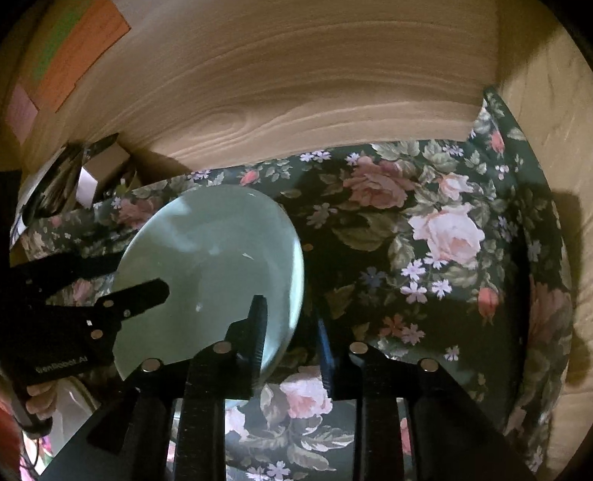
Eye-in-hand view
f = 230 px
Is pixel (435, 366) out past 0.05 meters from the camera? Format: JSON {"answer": true}
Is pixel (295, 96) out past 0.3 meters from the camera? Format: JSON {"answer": false}
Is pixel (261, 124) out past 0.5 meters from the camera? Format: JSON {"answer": false}
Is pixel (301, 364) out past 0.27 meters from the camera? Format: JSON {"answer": false}
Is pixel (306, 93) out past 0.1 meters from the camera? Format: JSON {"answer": true}
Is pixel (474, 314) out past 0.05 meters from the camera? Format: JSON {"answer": true}
